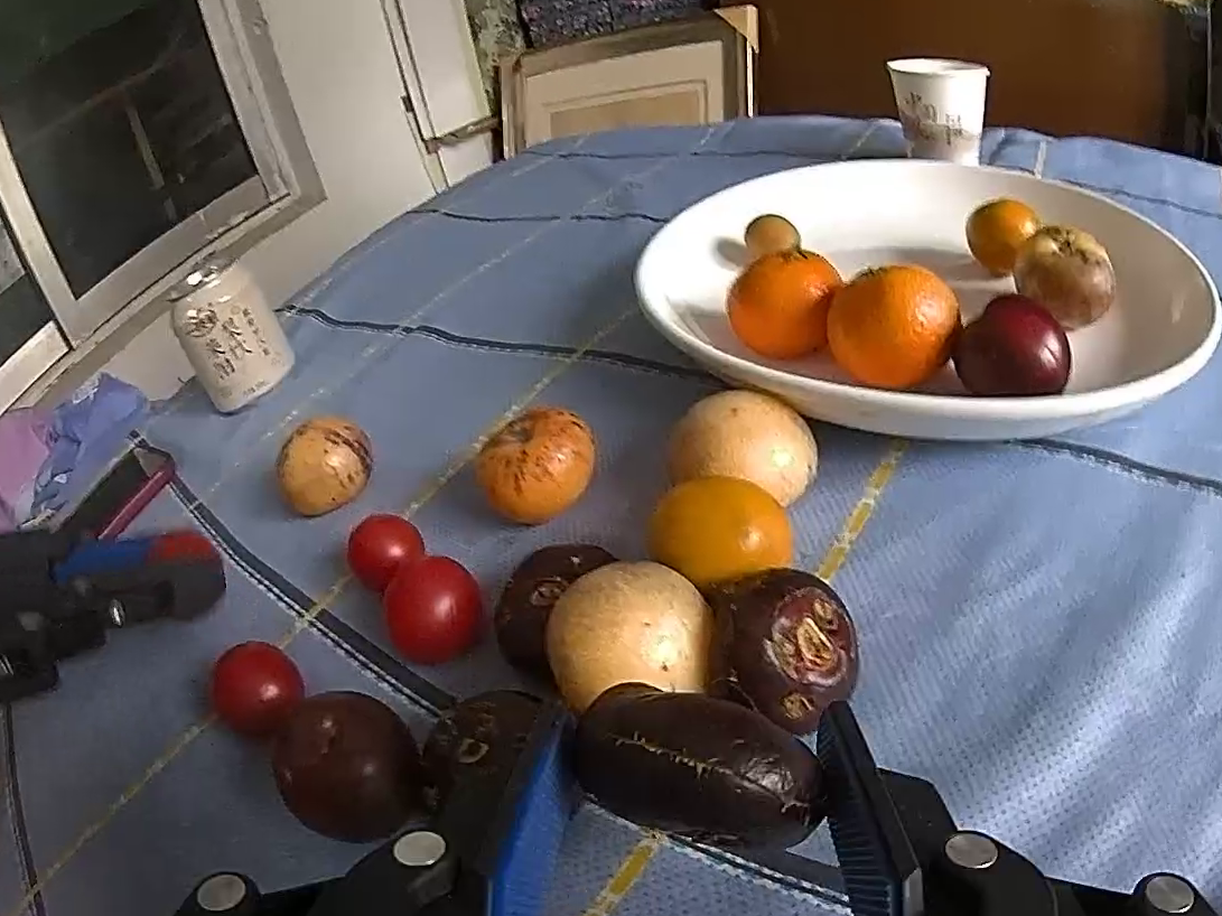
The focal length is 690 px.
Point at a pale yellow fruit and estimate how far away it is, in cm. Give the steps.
Position in the image: (735, 436)
Opposite edges: (673, 429), (816, 459)
Span in pixels = sqrt((816 - 673)^2 + (459 - 429)^2) = 146 px
True span: about 4.6 cm
Distance from the camera = focal length * true span / span in pixels = 690 * 4.6 / 146 = 21.7 cm
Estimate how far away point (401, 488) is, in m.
0.27
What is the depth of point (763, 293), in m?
0.24
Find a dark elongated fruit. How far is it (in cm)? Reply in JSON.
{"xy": [691, 764], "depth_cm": 9.8}
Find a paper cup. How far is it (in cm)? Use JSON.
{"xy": [940, 97], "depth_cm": 38.4}
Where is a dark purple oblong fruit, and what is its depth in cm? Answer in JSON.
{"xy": [1015, 349], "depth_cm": 20.1}
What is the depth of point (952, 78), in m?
0.37
